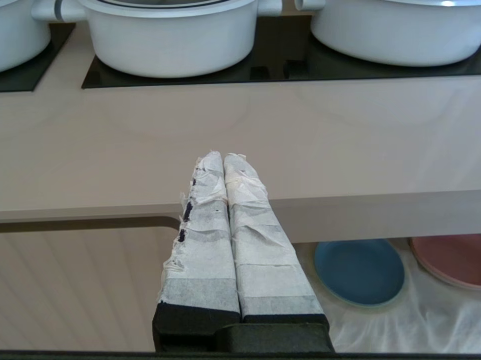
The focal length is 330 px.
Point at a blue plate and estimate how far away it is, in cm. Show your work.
Pixel: (358, 264)
Opposite edges: (319, 275), (404, 271)
Apparent size = √((404 − 319)² + (275 − 271)²) = 85 px
Actual size ≈ 18.6 cm
Distance from the camera = focal length × actual size / apparent size = 330 × 18.6 / 85 = 72.2 cm
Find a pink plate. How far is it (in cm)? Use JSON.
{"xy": [461, 258], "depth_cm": 76.2}
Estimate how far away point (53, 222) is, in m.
0.379
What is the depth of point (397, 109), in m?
0.492
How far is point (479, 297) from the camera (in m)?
0.691
